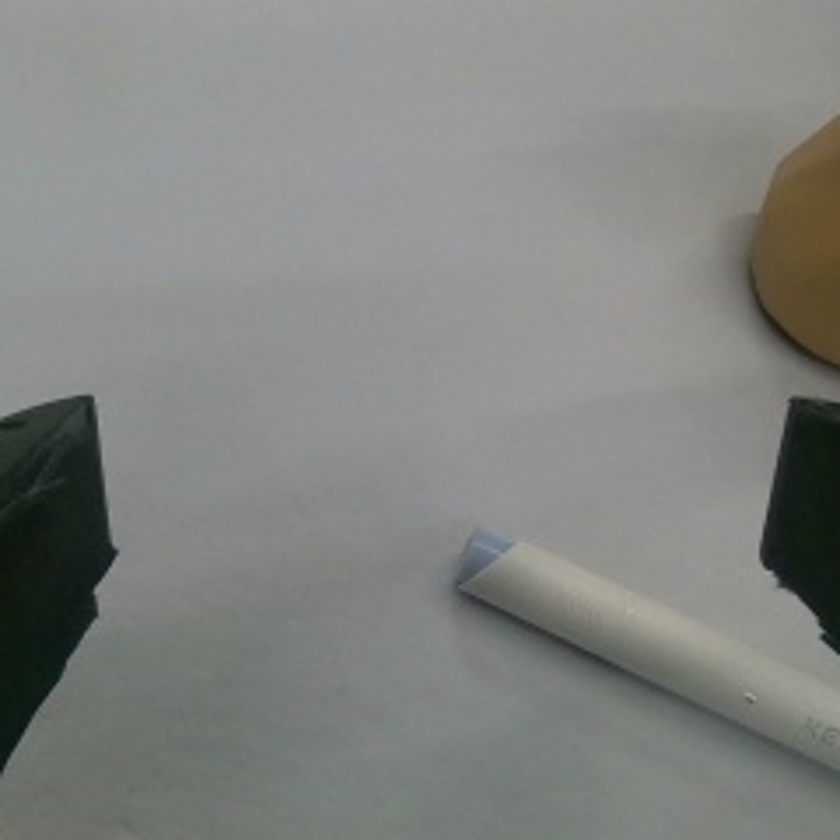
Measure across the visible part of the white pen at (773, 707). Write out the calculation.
Actual span ≈ 1.3 cm
Endpoints: (759, 737), (791, 671)
Apparent span = √((791 - 759)² + (737 - 671)²) = 73 px
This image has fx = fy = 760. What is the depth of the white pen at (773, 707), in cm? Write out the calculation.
Distance = focal length × actual span / apparent span = 760 × 1.3 / 73 = 13.5 cm
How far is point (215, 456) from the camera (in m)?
0.148
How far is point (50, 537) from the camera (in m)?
0.076
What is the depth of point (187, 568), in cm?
13.5
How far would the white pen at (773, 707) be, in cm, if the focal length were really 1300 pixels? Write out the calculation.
Distance = focal length × actual span / apparent span = 1300 × 1.3 / 73 = 23.2 cm
